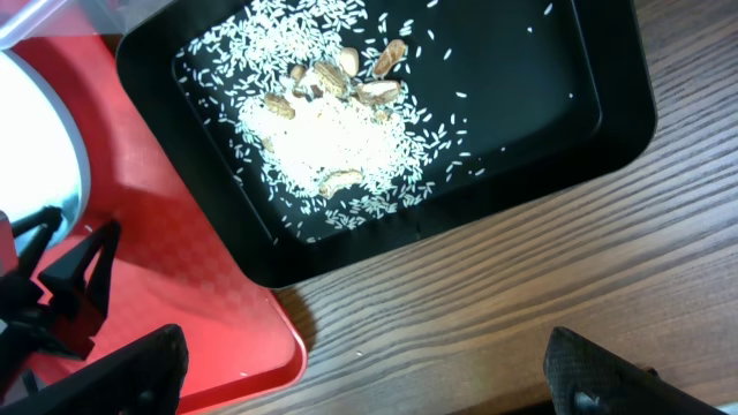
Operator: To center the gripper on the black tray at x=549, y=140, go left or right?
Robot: Right
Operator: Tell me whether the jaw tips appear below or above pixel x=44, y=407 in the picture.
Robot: Above
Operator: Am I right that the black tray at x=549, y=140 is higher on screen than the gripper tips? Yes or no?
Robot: Yes
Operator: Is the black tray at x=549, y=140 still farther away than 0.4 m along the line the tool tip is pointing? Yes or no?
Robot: No
